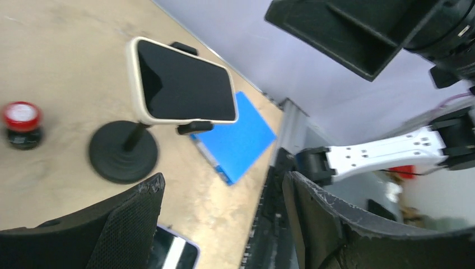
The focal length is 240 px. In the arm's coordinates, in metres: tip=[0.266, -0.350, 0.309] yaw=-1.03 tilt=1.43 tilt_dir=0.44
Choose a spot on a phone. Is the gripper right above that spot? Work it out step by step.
Phone: at (182, 87)
Spot straight below the gripper: (124, 243)
Error right in the image ~ -0.022 m (measured in the arm's xy plane; from this camera angle, the point appears right of the landing spot)
Error up in the image ~ 0.110 m
Image right, in the arm's axes = (cos(yaw), sin(yaw)) = (cos(-1.03), sin(-1.03)) = (0.515, -0.857)
Image up, in the arm's axes = (-sin(yaw), cos(yaw)) = (0.857, 0.515)
Move = error right * image right + error up * image up = -0.022 * (0.515, -0.857) + 0.110 * (0.857, 0.515) = (0.083, 0.076) m
New position = tip + move = (0.266, -0.350) + (0.083, 0.076) = (0.349, -0.274) m
Distance to move = sqrt(0.083**2 + 0.076**2) = 0.113 m
Lined up (within 0.02 m)? 0.113 >= 0.02, so no
